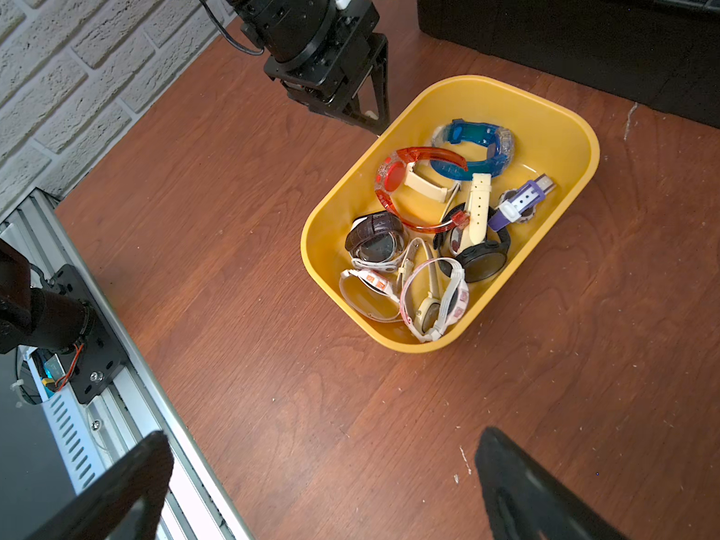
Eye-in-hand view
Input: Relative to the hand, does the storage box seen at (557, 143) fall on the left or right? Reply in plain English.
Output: I'd say right.
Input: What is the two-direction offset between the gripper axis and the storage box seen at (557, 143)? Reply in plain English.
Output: Move the gripper 20.5 centimeters right and 6.1 centimeters up.
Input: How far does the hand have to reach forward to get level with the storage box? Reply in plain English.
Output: Something like 23.8 centimeters.
